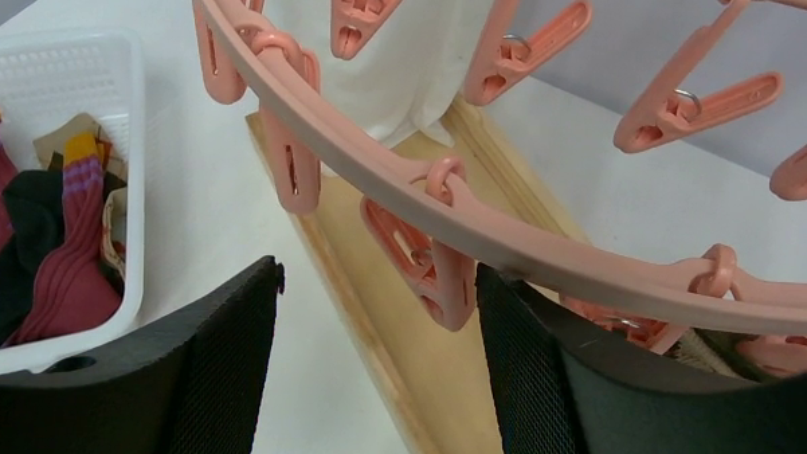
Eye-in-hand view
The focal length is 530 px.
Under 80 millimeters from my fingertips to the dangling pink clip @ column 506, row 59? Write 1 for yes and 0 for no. 0
